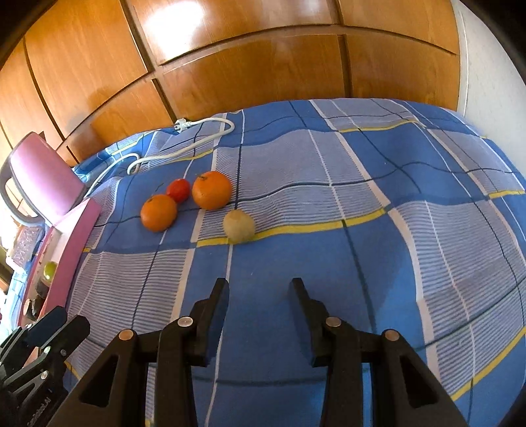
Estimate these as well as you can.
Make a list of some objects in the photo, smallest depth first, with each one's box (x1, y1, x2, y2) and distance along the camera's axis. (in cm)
potato: [223, 209, 255, 244], 15.1 cm
orange fruit: [192, 171, 232, 210], 17.8 cm
orange fruit: [140, 194, 177, 232], 18.2 cm
red tomato: [166, 179, 191, 203], 20.8 cm
white power cord: [84, 117, 235, 197], 37.3 cm

